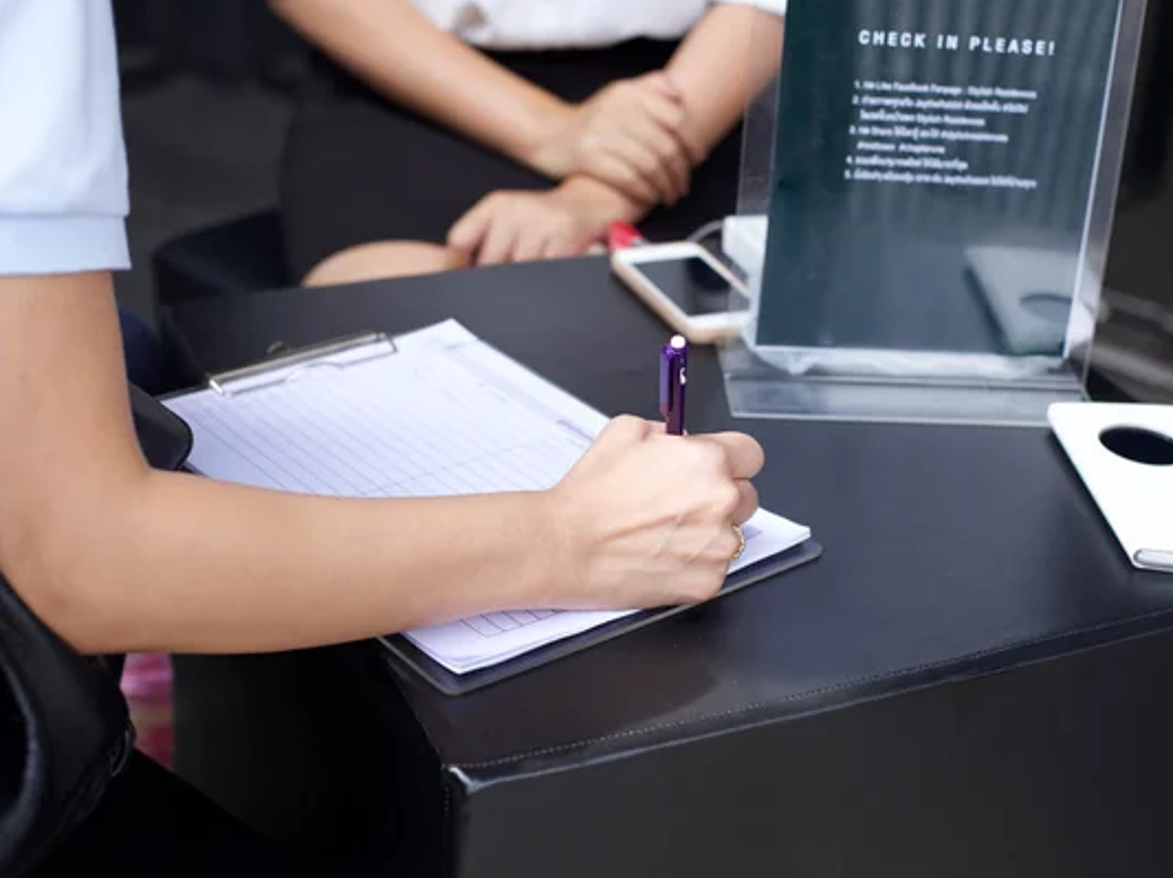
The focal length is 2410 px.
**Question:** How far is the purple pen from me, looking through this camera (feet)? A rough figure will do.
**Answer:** Looks like 4 ft.

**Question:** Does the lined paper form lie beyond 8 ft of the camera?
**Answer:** no

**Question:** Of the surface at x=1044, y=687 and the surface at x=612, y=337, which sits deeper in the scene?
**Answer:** The surface at x=612, y=337.

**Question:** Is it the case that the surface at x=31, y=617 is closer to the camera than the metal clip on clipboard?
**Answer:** yes

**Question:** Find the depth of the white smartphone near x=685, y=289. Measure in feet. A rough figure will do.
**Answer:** Around 5 ft.

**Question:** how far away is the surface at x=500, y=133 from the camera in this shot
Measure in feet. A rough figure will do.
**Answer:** Its depth is about 6 ft.

